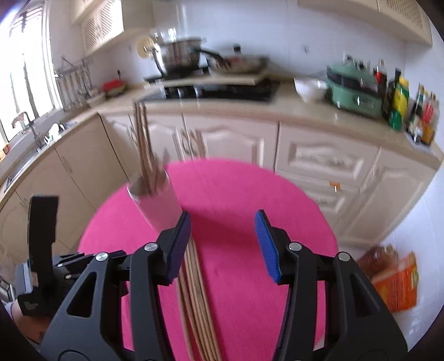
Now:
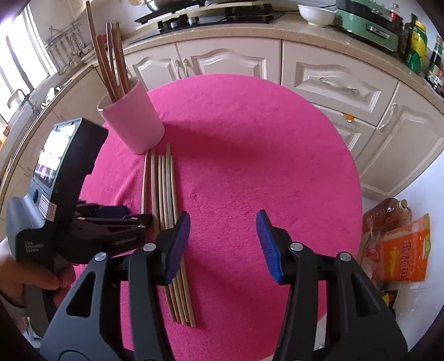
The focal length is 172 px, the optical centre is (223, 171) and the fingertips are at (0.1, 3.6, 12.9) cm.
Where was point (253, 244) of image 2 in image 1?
[262, 303]
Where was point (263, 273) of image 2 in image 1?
[271, 322]
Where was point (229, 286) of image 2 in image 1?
[246, 335]
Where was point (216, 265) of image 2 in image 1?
[236, 321]
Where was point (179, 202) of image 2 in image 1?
[204, 276]
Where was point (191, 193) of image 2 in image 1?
[213, 269]
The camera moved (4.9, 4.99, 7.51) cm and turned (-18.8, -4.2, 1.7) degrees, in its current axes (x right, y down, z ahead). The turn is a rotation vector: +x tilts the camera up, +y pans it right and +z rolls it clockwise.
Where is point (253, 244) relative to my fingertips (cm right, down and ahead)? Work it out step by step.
In image 1: (262, 303)
Lens distortion: too large to triangulate
Depth ≈ 17.3 cm
Right of the camera ≈ 3.3 cm
Down from the camera ≈ 8.0 cm
Offset = (right, down, depth) − fingertips = (3.3, 8.0, 17.3) − (0.1, 3.6, 12.9) = (3.2, 4.4, 4.4) cm
Between the fingers? no
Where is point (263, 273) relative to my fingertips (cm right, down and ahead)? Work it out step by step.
In image 1: (271, 322)
Lens distortion: too large to triangulate
Depth ≈ 15.4 cm
Right of the camera ≈ 4.3 cm
Down from the camera ≈ 10.9 cm
Offset = (right, down, depth) − fingertips = (4.3, 10.9, 15.4) − (0.1, 3.6, 12.9) = (4.2, 7.3, 2.5) cm
Between the fingers? no
